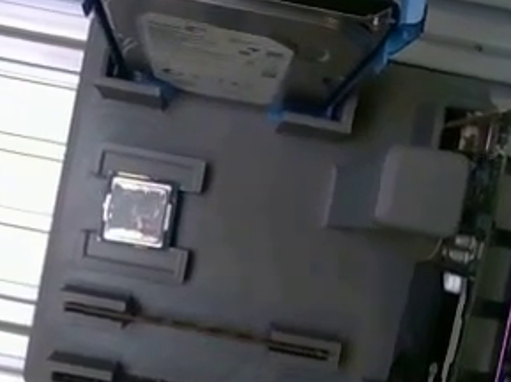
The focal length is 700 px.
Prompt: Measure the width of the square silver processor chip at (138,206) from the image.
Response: 3.6 centimetres

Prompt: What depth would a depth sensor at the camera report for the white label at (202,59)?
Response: 29.6 centimetres

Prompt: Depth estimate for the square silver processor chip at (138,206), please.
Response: 36.0 centimetres

